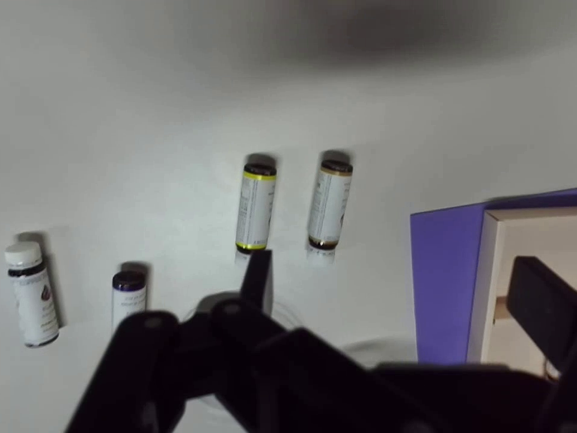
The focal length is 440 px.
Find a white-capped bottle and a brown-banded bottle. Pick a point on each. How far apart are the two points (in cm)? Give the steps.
White-capped bottle: pixel (36, 301), depth ≈ 32.2 cm
Brown-banded bottle: pixel (330, 204), depth ≈ 32.9 cm
Offset across the image ≈ 22.6 cm
Depth offset = 32.9 − 32.2 = 0.7 cm
Distance = √(offset across the image² + depth offset²) = √(22.6² + 0.7²) = 22.6 cm
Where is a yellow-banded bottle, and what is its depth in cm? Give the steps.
Position in the image: (256, 207)
Opposite edges: (239, 211), (270, 215)
Size in the image = √((270 − 239)² + (215 − 211)²) = 31 px
Actual size ≈ 2.3 cm
Depth = focal length × actual size / size in the image = 440 × 2.3 / 31 = 32.6 cm
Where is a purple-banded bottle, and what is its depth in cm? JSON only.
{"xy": [128, 298], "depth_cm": 33.3}
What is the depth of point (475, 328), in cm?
38.3
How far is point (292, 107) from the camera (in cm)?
31.7
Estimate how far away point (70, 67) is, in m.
0.294
